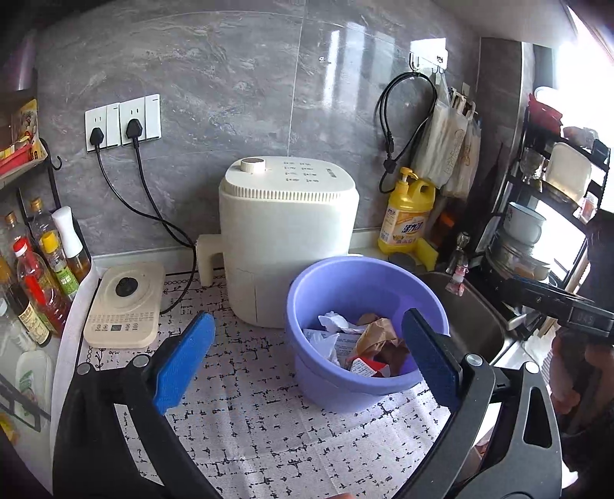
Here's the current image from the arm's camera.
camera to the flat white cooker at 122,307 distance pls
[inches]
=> From where the picture was taken, the flat white cooker at 122,307 is about 13.6 in away.
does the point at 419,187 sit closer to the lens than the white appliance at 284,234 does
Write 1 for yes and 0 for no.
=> 0
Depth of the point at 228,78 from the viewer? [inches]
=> From the lens, the point at 228,78 is about 13.3 in away.
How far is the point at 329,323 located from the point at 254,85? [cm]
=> The distance from the point at 329,323 to the point at 254,85 is 43.1 cm.
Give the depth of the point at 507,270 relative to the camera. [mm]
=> The point at 507,270 appears at a camera distance of 446 mm.
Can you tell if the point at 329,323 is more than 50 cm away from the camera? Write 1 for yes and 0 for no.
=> 0
